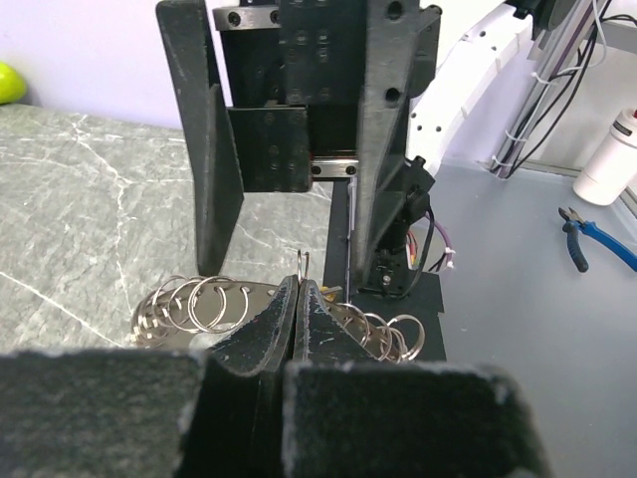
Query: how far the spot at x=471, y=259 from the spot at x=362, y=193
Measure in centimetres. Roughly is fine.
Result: Estimated: 47 cm.
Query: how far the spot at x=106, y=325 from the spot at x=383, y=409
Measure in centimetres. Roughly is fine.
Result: Estimated: 47 cm.
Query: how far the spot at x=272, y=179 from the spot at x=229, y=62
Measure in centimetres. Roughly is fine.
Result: Estimated: 6 cm.
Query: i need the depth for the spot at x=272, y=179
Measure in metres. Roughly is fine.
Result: 0.22 m, roughly.
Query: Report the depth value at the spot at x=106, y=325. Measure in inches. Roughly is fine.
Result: Maybe 17 in.
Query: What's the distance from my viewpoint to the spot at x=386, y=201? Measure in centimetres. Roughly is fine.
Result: It's roughly 20 cm from the lens.
